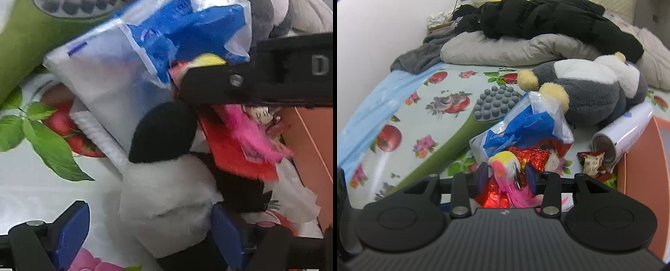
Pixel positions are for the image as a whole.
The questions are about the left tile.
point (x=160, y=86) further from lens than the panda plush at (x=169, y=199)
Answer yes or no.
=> Yes.
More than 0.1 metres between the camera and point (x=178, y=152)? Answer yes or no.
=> Yes.
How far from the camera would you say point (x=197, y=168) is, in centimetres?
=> About 16 centimetres.
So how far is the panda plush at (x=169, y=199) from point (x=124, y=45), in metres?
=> About 0.09 metres.
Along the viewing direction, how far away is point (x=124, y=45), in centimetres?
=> About 19 centimetres.
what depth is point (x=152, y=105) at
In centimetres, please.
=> About 19 centimetres.
